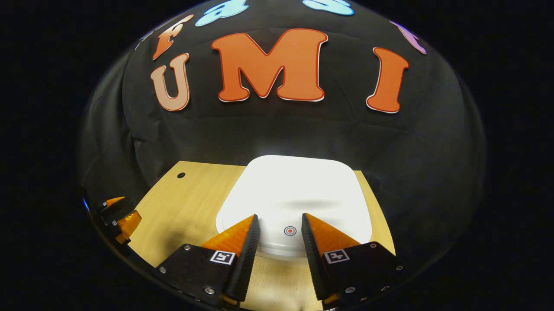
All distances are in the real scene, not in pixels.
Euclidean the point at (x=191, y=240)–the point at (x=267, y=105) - 23.4 inches.
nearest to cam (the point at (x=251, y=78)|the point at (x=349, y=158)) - The point at (x=251, y=78).
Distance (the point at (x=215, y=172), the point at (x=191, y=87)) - 19.3 inches.
